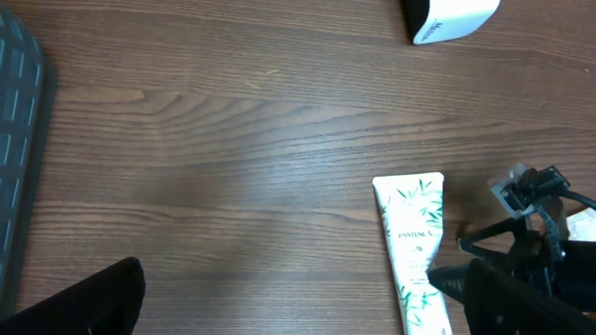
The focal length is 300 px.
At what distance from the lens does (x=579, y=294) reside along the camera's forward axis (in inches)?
9.28

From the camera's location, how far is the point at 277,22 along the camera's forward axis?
352 millimetres

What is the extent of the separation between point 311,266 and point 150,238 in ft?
0.578

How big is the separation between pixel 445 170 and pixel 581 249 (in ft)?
0.502

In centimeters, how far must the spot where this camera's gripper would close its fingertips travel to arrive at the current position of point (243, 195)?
24.7

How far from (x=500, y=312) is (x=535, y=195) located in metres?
0.238

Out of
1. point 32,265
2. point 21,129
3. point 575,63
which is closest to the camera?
point 21,129

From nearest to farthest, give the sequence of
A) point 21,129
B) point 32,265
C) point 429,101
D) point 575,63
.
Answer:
point 21,129 < point 32,265 < point 429,101 < point 575,63

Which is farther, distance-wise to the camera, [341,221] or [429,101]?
[429,101]

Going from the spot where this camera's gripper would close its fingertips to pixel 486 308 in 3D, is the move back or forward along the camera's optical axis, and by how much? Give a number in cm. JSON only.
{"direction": "back", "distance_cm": 2.0}

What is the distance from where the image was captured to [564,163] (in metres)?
0.406

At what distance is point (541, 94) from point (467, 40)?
129 millimetres

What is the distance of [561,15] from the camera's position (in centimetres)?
41.7

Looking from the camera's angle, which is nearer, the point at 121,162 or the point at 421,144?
the point at 121,162

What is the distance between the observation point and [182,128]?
328 millimetres

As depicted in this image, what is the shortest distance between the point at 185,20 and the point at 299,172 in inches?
8.34

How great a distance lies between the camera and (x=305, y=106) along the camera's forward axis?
351 mm

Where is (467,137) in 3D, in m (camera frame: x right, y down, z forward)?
(0.215, -0.040, 0.384)

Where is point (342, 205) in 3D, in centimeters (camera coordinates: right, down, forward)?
(4.9, 4.2, 35.2)

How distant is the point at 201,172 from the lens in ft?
1.077

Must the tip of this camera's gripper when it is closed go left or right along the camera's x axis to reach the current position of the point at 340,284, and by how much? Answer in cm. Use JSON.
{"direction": "right", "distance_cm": 4.7}

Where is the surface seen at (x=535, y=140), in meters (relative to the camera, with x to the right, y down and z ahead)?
(0.314, -0.037, 0.400)

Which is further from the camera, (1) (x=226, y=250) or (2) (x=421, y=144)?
(2) (x=421, y=144)

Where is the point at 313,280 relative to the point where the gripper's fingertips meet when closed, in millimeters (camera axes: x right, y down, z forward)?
(16, 93, 246)

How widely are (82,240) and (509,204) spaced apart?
411 mm

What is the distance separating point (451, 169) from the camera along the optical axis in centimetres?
37.7

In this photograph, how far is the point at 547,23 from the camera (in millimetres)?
413
